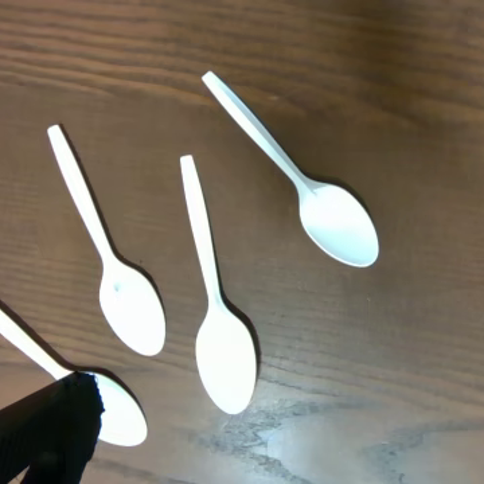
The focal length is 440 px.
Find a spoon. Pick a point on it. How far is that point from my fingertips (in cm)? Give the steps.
Where the fingertips would meet: pixel (294, 397), depth ≈ 9.5 cm
Spoon: pixel (336, 219), depth ≈ 27.8 cm
Ahead = object depth − fingertip depth = 27.8 − 9.5 = 18.3 cm
Right of the fingertips ≈ 2.5 cm
Down from the fingertips ≈ -4.8 cm
Distance = √(ahead² + right² + down²) = √(18.3² + 2.5² + (-4.8)²) = 19.1 cm
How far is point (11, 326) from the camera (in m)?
0.291
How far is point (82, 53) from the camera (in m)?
0.299
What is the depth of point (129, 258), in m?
0.290
